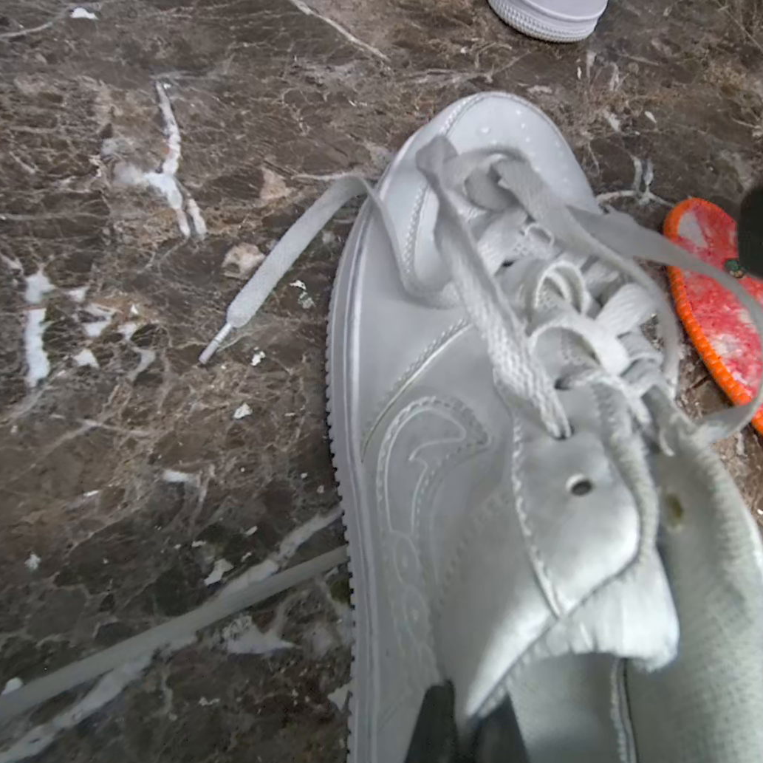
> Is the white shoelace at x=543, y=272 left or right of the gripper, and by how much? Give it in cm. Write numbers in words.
right by two centimetres
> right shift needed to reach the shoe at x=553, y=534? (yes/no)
yes
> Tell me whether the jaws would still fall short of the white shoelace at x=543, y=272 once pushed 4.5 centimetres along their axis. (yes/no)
yes
